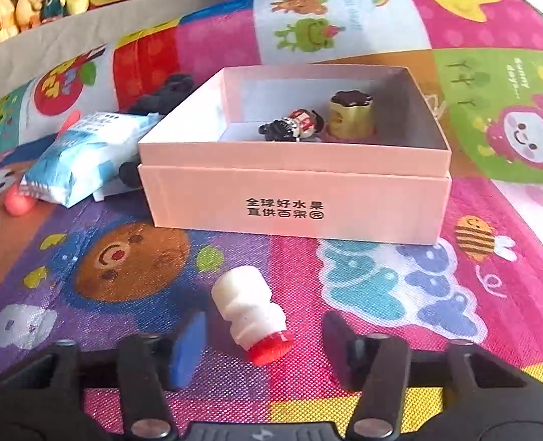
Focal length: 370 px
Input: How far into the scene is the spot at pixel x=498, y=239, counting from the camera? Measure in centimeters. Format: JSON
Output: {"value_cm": 23.2}
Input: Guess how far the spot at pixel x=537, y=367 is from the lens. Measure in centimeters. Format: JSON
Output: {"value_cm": 14.6}
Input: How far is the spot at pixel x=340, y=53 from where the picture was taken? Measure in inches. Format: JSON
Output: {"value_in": 15.5}
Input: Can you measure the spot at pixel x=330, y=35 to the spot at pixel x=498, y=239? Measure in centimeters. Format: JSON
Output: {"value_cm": 29.3}
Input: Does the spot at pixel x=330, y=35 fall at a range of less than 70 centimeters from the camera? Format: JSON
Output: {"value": true}
